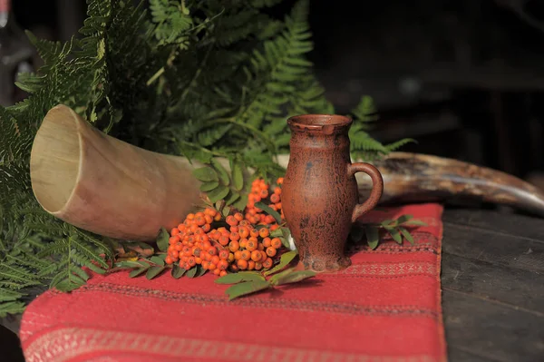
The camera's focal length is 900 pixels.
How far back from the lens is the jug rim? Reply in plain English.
Looking through the camera, the jug rim is about 31.7 in away.

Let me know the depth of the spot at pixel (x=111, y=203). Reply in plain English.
In camera coordinates, the spot at pixel (x=111, y=203) has a depth of 30.7 in.

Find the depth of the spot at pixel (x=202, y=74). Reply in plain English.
Relative to the camera, the spot at pixel (x=202, y=74) sits at a depth of 37.6 in.

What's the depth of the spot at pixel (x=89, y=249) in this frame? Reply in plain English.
The estimated depth of the spot at pixel (x=89, y=249) from the camera is 31.6 in.

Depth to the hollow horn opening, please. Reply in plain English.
From the lens, the hollow horn opening is about 31.8 in away.

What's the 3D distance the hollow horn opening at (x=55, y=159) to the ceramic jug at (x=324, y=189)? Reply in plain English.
The Euclidean distance from the hollow horn opening at (x=55, y=159) to the ceramic jug at (x=324, y=189) measures 9.6 in.

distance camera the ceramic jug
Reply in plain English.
The range from the camera to the ceramic jug is 30.5 in.

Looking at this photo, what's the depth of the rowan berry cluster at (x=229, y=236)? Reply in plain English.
The image puts the rowan berry cluster at (x=229, y=236) at a depth of 31.2 in.

